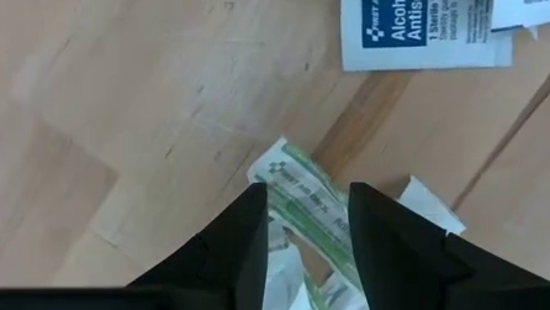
The surface at (470, 25) appears at a camera distance of 0.112 meters.
The camera sees the blue-printed alcohol wipe sachet near (422, 21) at a depth of 0.112 meters.
Relative to the camera, the green-striped packet near (306, 203) sits at a depth of 0.120 meters.
The real-world distance between the green-striped packet near (306, 203) and the blue-printed alcohol wipe sachet near (422, 21) is approximately 0.062 meters.
